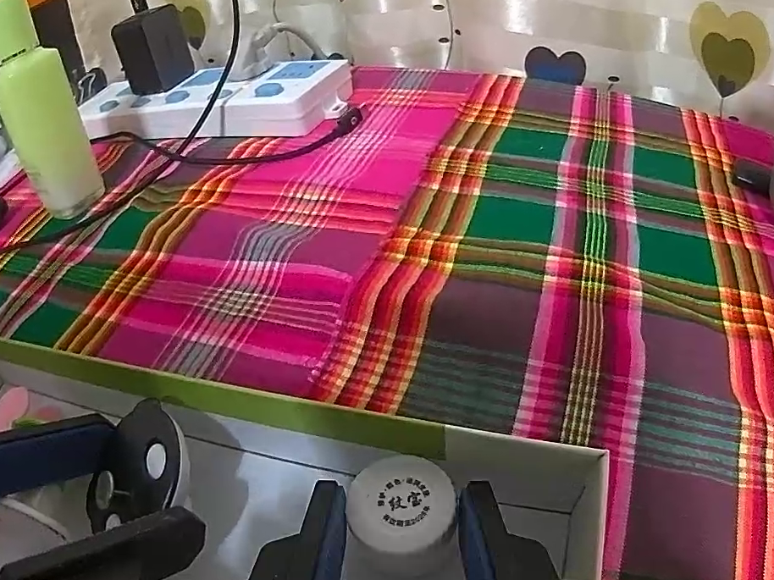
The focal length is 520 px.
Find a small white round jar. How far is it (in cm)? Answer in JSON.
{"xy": [402, 510], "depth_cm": 12.0}
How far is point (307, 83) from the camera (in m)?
0.286
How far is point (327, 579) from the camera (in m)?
0.089
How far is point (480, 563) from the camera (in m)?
0.092
